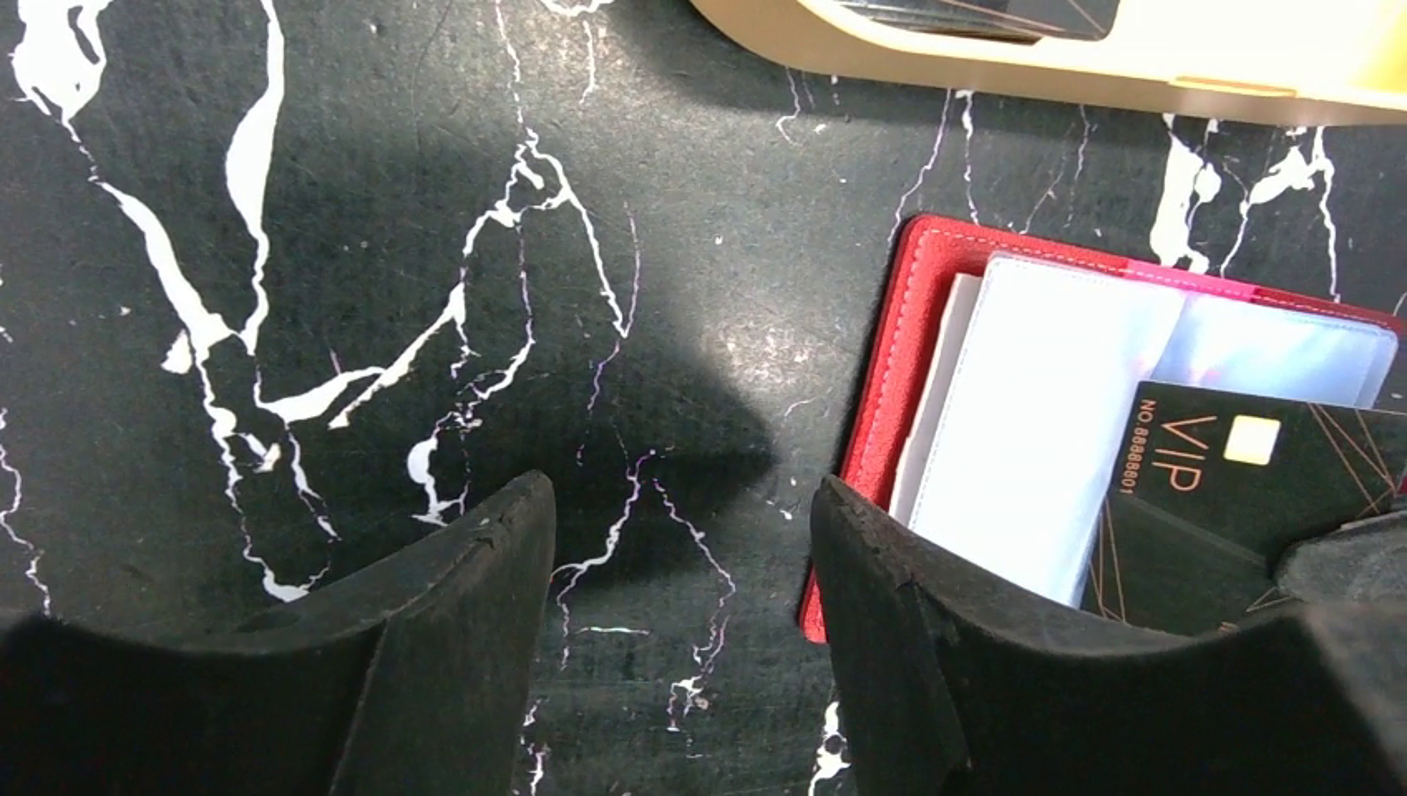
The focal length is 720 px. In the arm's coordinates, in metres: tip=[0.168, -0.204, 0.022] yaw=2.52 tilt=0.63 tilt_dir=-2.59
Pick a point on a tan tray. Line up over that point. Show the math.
Tan tray: pixel (1273, 62)
Spot straight below the gripper: (669, 475)
Error right in the image: about 0.140 m
Error up in the image: about 0.088 m
Image right, in the arm's axes = (cos(yaw), sin(yaw)) = (cos(2.52), sin(2.52)) = (-0.813, 0.582)
Image up, in the arm's axes = (-sin(yaw), cos(yaw)) = (-0.582, -0.813)
Move = error right * image right + error up * image up = 0.140 * (-0.813, 0.582) + 0.088 * (-0.582, -0.813) = (-0.165, 0.010) m
Target = tip + move = (0.168, -0.204) + (-0.165, 0.010) = (0.003, -0.194) m
Length of the move = sqrt((-0.165)^2 + 0.010^2) = 0.165 m
Lined up before moving (within 0.02 m)? 0.165 >= 0.02, so no
